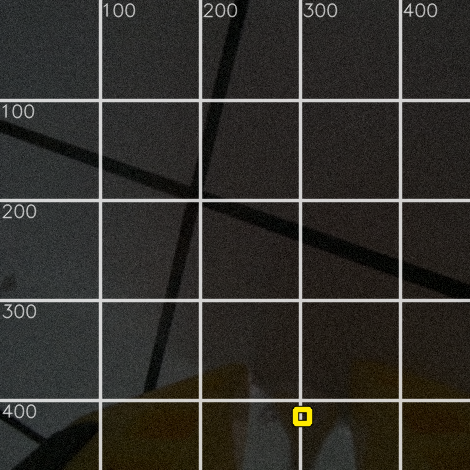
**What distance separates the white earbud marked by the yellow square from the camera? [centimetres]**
10

